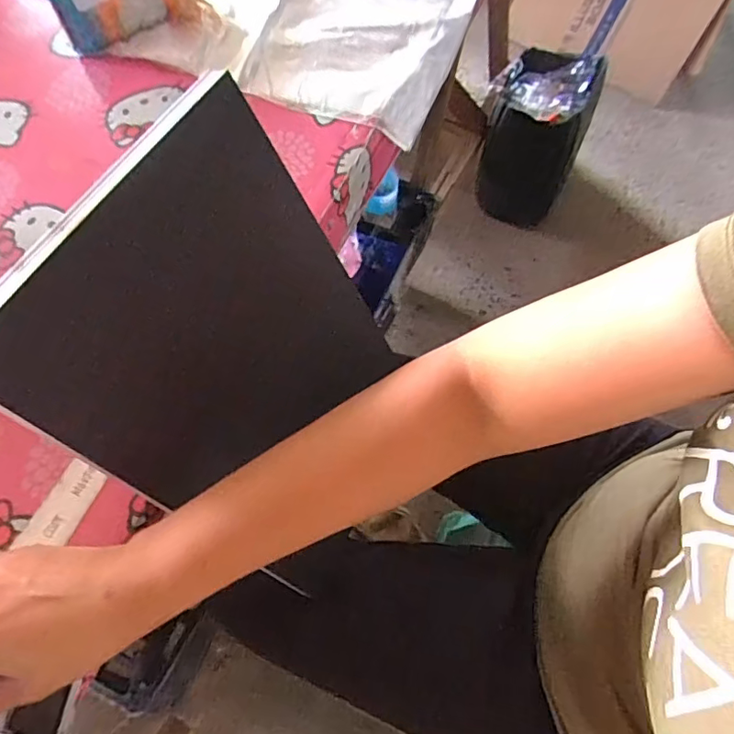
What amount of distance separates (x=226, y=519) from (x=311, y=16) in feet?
1.826

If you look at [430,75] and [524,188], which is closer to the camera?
[430,75]

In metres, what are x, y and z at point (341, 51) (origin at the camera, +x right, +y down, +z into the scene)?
(-0.027, -0.337, 0.574)

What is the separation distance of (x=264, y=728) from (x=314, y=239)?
3.194 ft

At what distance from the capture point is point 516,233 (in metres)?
1.551

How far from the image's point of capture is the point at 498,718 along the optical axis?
44.7cm

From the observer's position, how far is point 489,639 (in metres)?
0.472

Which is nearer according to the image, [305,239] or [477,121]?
[305,239]

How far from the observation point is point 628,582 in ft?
1.149

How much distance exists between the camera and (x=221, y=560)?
0.295m

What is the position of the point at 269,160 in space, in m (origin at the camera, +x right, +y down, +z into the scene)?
(-0.075, -0.160, 0.415)

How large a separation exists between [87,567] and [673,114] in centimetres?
201.3

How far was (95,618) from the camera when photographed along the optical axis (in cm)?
26.8

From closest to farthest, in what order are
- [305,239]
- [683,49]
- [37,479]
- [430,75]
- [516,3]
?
[37,479] → [305,239] → [430,75] → [516,3] → [683,49]

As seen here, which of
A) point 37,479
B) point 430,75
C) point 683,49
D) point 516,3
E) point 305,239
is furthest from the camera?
point 683,49

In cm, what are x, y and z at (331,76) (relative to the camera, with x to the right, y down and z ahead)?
(-3.6, -30.0, 55.5)

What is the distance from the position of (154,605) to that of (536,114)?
130.0 centimetres

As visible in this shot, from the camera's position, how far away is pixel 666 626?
0.883 ft

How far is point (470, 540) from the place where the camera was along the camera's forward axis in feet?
1.962

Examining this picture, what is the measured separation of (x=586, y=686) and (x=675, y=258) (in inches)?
11.12

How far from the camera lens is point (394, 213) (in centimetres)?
113.2

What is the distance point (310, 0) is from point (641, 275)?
51.8 centimetres
